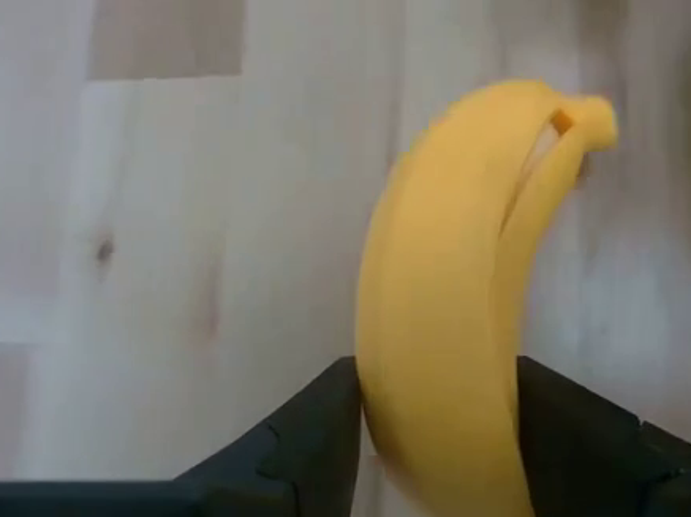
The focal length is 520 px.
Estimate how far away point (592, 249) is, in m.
0.118
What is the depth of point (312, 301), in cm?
12.5
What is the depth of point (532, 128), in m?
0.096
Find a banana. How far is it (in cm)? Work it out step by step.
Location: (467, 206)
Edges: (428, 513), (512, 81)
Span in the image = sqrt((512 - 428)^2 + (513 - 81)^2) = 440 px
Real span: about 8.2 cm
Depth = focal length * real span / span in the image = 520 * 8.2 / 440 = 9.7 cm
